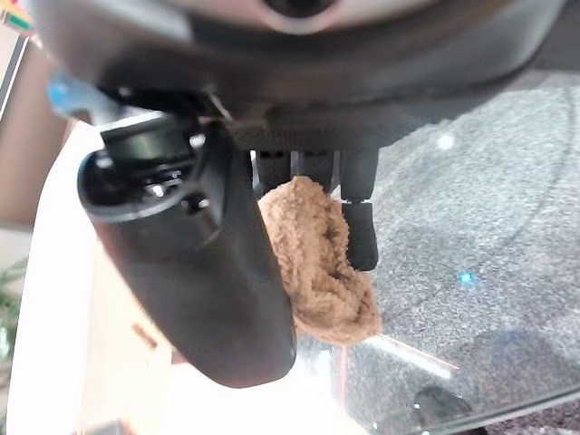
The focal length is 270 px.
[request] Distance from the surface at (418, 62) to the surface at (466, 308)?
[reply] 480 mm
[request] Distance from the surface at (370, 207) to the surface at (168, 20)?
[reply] 98 mm
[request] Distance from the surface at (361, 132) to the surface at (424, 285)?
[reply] 470 mm
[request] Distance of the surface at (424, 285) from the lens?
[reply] 470 mm
